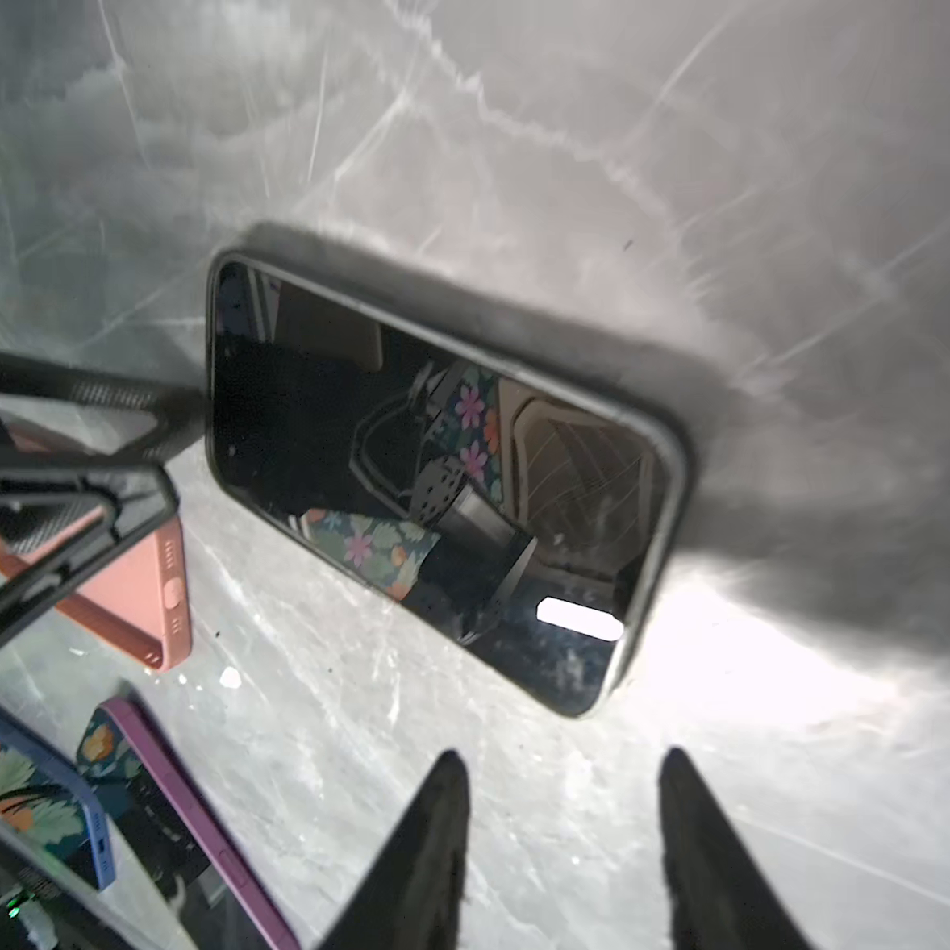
distance gripper fingertips→the blue case @ <40, 797>? I need it in cm. Tell me briefly. About 41.3 centimetres from the blue case @ <40, 797>.
What's the spacing between the jaw tips and the purple-edged black phone @ <200, 829>? I need it in cm. Tell me briefly. 24.1 centimetres in a straight line.
29 centimetres forward along the gripper axis — would that still leave it short of the salmon-pink case @ <141, 587>? No
